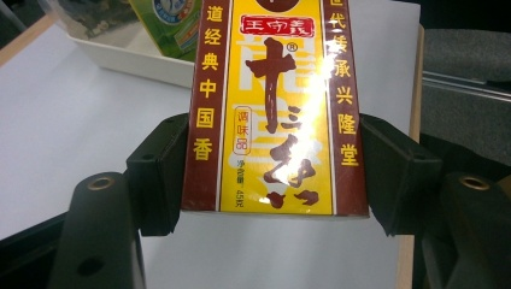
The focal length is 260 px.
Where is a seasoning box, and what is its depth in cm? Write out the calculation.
Position in the image: (275, 155)
Edges: (191, 108), (357, 108)
Size in the image = 357 − 191 = 166 px
True size ≈ 5.3 cm
Distance from the camera = focal length × true size ÷ size in the image = 260 × 5.3 ÷ 166 = 8.3 cm
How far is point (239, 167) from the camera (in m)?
0.08
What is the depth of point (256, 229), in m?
0.21
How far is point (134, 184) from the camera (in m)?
0.06
